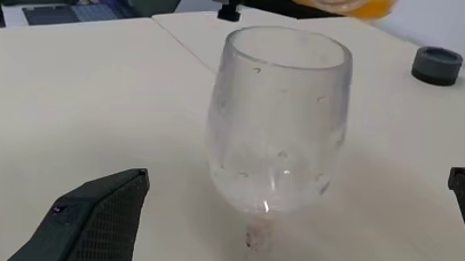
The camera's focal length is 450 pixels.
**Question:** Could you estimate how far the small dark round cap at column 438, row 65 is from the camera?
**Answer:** 60.2 cm.

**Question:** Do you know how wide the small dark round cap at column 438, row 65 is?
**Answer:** 5.9 cm.

